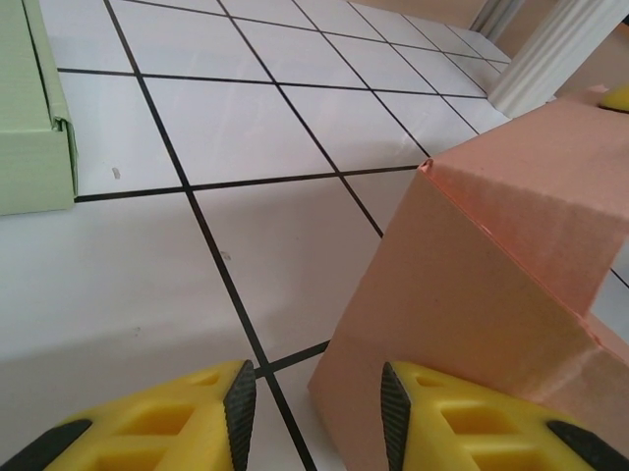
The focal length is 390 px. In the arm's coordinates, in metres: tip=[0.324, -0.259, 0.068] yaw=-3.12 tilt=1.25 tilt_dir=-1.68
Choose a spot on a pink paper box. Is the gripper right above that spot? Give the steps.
Pink paper box: at (471, 293)
Where the gripper would land: (252, 446)
Error right in the picture ≈ 0.018 m
Error up in the picture ≈ 0.006 m
Picture right, in the arm's axes = (cos(yaw), sin(yaw)) = (cos(-3.12), sin(-3.12)) = (-1.000, -0.022)
Picture up, in the arm's axes = (-sin(yaw), cos(yaw)) = (0.022, -1.000)
Move = error right · picture right + error up · picture up = 0.018 · (-1.000, -0.022) + 0.006 · (0.022, -1.000) = (-0.018, -0.006) m
Target = tip + move = (0.324, -0.259) + (-0.018, -0.006) = (0.306, -0.265) m
Distance to move = √((-0.018)² + (-0.006)²) = 0.019 m
Lined up (within 0.02 m)? 0.019 < 0.02, so yes
